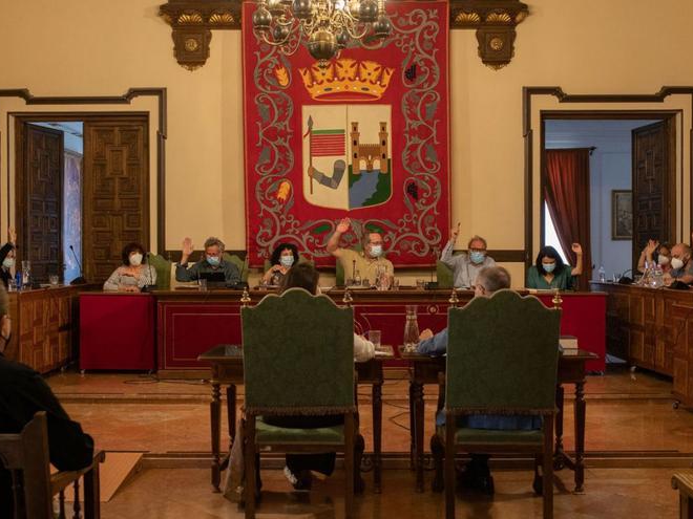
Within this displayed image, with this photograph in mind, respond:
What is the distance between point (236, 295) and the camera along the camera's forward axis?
7.21 m

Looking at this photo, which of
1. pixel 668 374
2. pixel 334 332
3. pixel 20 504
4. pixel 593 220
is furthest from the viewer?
pixel 593 220

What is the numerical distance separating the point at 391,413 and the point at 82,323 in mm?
3373

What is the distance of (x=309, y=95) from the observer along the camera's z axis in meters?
8.65

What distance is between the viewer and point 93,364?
24.9 feet

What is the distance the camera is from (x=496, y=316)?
3462mm

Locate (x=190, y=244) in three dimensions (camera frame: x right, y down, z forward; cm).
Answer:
(-169, -16, 839)

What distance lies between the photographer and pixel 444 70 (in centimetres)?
860

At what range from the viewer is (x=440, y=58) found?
8.61 metres

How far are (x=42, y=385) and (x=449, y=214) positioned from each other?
681 centimetres

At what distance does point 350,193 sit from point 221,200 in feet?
4.81

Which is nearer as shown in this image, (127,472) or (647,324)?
(127,472)

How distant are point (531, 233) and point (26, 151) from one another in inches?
231

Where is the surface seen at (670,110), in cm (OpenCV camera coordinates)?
(368, -169, 867)

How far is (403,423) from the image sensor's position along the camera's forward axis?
18.4 ft

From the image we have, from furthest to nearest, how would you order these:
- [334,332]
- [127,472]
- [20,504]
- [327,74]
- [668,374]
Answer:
[327,74] → [668,374] → [127,472] → [334,332] → [20,504]

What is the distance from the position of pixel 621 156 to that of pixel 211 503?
10.6 metres

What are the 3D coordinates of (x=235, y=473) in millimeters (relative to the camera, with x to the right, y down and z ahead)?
(-556, 1076, 3879)

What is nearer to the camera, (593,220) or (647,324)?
(647,324)

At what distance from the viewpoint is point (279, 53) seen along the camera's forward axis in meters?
8.62

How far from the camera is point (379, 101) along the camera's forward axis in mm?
8643

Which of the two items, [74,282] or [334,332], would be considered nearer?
[334,332]

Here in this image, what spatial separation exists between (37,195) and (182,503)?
632 centimetres
